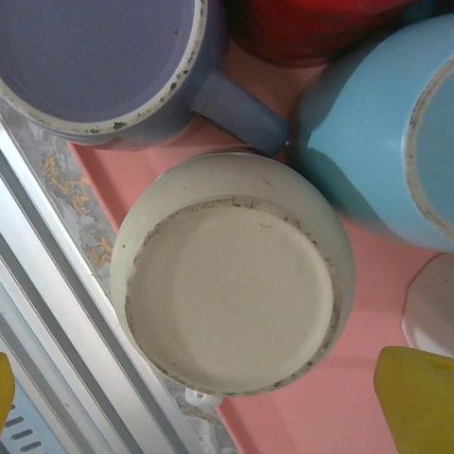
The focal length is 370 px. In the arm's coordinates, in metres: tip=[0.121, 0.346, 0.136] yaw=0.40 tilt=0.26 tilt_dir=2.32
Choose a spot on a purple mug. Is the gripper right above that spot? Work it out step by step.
Purple mug: at (85, 57)
Spot straight below the gripper: (201, 321)
Gap right in the picture ~ -0.034 m
Gap up in the picture ~ 0.083 m
Picture right, in the arm's axes = (cos(yaw), sin(yaw)) = (cos(0.40), sin(0.40)) = (0.921, 0.389)
Picture up, in the arm's axes = (-sin(yaw), cos(yaw)) = (-0.389, 0.921)
Move = gap right * picture right + gap up * picture up = -0.034 * (0.921, 0.389) + 0.083 * (-0.389, 0.921) = (-0.064, 0.063) m
Target = tip + move = (0.121, 0.346) + (-0.064, 0.063) = (0.057, 0.409) m
Distance to move = sqrt((-0.064)**2 + 0.063**2) = 0.090 m
Lined up (within 0.02 m)? 0.090 >= 0.02, so no
